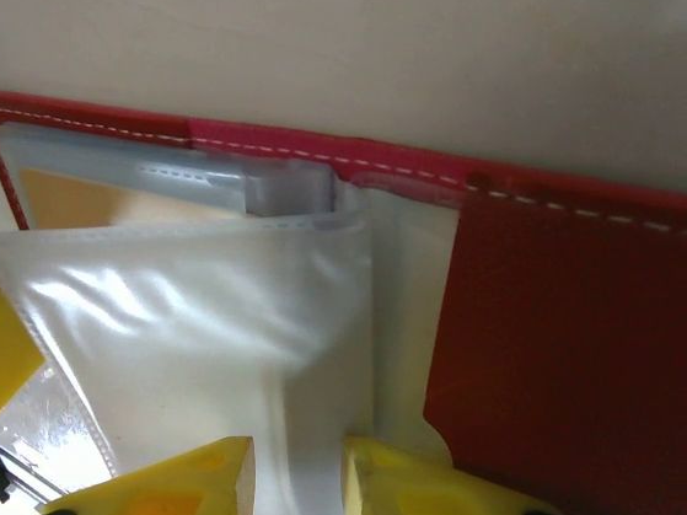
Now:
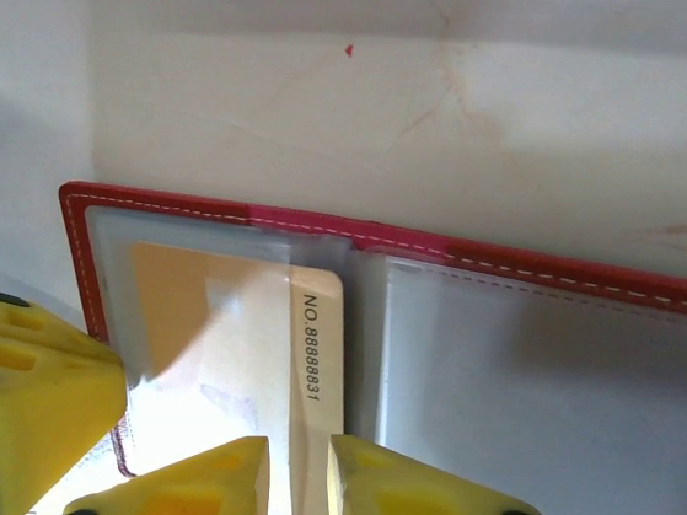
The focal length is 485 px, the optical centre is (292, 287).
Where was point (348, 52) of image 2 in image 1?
out of view
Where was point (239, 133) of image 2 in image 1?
[155, 19]
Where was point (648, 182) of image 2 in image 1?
out of view
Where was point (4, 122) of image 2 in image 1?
out of view
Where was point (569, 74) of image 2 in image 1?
out of view
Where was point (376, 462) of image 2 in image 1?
on the gripper
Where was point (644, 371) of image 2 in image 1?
out of view
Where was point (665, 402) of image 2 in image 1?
out of view
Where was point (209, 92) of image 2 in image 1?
out of view
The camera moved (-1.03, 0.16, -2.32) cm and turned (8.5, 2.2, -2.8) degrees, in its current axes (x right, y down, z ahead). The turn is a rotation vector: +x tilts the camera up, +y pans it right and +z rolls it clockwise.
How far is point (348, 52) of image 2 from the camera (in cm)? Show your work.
Same point in image 1: out of view, so can't triangulate
Depth ≈ 8.1 cm
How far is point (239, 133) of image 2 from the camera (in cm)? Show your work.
Same point in image 1: (155, 19)
Lens distortion: small
Without the rotation = (155, 19) rotated by (-8.5, -2.2, 2.8) degrees = (156, 98)
Parallax in x = 156 - 239 = -83 px
Pixels from centre = 156 - 292 = -136 px
Depth = (focal length × move right - pixels from centre × move ahead) / parallax = (485 × (-1.03) - (-136) × (-2.32)) / (-83) = (-499.55 - 315.52) / (-83) = -815.07 / (-83) = 9.8 cm
